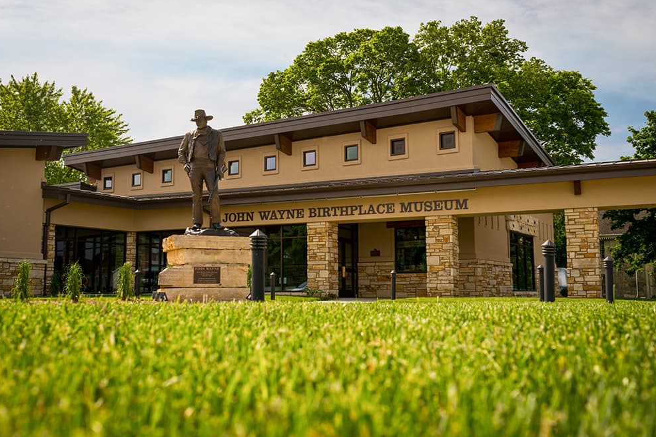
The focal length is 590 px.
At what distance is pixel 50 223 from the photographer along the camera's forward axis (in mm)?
22610

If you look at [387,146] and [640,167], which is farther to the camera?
[387,146]

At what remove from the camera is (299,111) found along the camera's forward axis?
40409mm

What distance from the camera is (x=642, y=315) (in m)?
6.73

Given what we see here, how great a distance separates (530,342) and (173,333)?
2.64 m

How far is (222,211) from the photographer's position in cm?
2580

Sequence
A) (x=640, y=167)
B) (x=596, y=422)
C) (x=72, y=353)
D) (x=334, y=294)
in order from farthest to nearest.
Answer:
1. (x=334, y=294)
2. (x=640, y=167)
3. (x=72, y=353)
4. (x=596, y=422)

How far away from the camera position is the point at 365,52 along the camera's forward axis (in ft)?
126

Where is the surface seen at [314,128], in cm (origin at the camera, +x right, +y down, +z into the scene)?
(-55, -374, 2446)

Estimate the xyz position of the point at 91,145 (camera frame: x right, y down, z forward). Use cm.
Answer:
(-1785, -553, 4430)

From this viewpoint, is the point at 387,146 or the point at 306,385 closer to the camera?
the point at 306,385

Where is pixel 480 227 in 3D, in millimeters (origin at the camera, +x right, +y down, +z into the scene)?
(6359, 361, 24518)

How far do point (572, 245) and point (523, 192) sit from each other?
2409mm

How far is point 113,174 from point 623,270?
3343 cm

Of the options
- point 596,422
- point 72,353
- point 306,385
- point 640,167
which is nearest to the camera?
point 596,422

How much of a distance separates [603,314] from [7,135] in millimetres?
20422

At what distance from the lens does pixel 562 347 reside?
3.90m

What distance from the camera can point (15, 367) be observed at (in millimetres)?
3082

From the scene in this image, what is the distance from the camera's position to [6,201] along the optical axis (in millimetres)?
21046

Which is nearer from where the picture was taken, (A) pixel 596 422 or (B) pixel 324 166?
(A) pixel 596 422

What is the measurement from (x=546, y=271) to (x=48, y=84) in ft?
141

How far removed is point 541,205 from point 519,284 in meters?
9.93

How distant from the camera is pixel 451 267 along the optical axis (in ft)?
67.5
